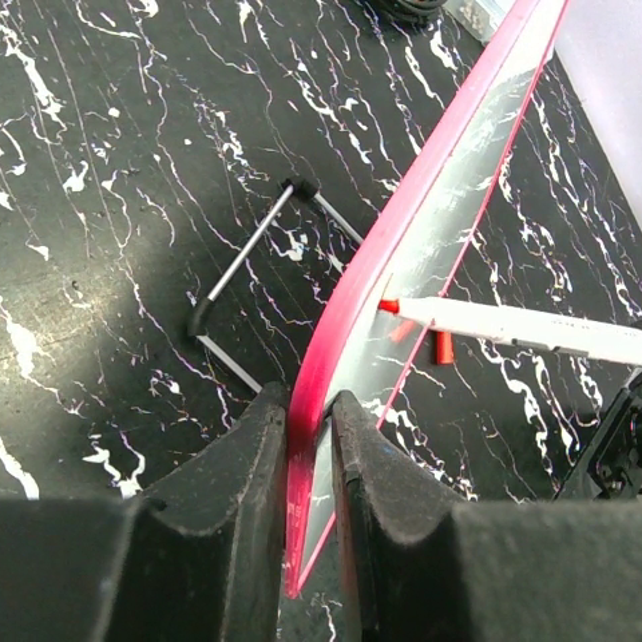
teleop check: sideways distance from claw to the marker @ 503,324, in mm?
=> To line the gripper up with the marker @ 503,324, it needs to move 50 mm right.
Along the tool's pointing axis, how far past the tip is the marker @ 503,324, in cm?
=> The marker @ 503,324 lies ahead of the gripper tips, along the gripper axis, by 1.2 cm.
